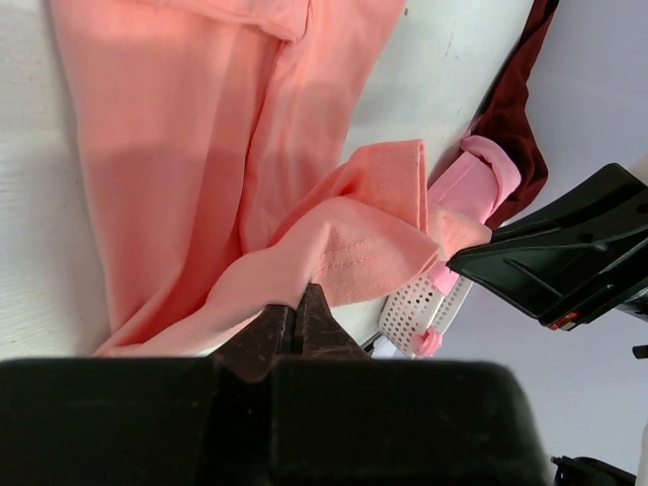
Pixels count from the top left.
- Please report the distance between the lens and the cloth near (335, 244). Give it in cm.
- approx. 17.0 cm
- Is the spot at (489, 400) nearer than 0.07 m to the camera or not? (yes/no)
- yes
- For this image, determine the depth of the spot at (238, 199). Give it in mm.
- approx. 254 mm
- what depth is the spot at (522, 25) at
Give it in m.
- approx. 0.557 m
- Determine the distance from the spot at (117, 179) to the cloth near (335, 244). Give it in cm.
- approx. 10.8 cm
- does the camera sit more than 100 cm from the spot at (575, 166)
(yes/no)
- no
